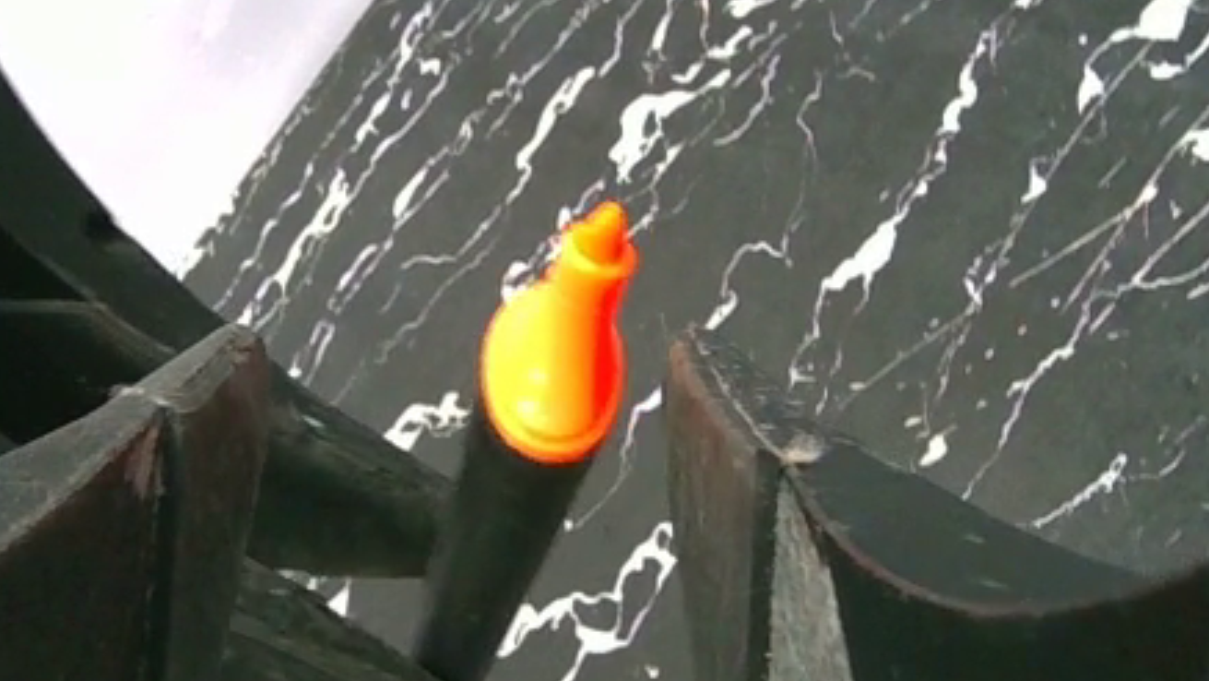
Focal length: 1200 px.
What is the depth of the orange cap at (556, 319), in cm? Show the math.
True size ≈ 2.6 cm
Edges: (542, 459), (566, 233)
Size in the image = √((566 − 542)² + (459 − 233)²) = 227 px
Distance = focal length × true size / size in the image = 1200 × 2.6 / 227 = 13.7 cm
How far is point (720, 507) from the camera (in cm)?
11.1
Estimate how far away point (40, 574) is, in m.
0.080
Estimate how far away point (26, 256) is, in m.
0.165
